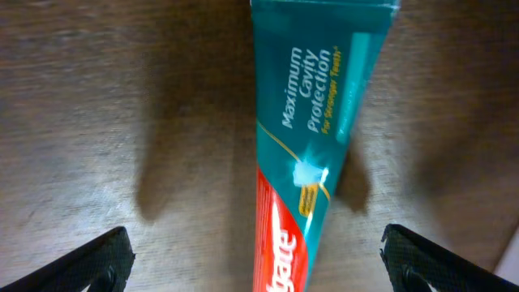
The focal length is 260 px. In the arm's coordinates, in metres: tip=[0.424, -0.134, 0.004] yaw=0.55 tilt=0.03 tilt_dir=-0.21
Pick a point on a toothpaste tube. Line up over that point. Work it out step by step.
Toothpaste tube: pixel (319, 37)
Where the gripper would land: (257, 240)
Gap right in the picture ≈ 0.015 m
Gap up in the picture ≈ 0.068 m
Picture right, in the arm's axes = (cos(yaw), sin(yaw)) = (cos(0.55), sin(0.55)) = (0.853, 0.523)
Picture up, in the arm's axes = (-sin(yaw), cos(yaw)) = (-0.523, 0.853)
Move = gap right * picture right + gap up * picture up = 0.015 * (0.853, 0.523) + 0.068 * (-0.523, 0.853) = (-0.023, 0.066) m
New position = tip + move = (0.424, -0.134) + (-0.023, 0.066) = (0.401, -0.068) m
Length of the move = sqrt((-0.023)^2 + 0.066^2) = 0.070 m
Lined up before the move (within 0.02 m)? 0.070 >= 0.02, so no
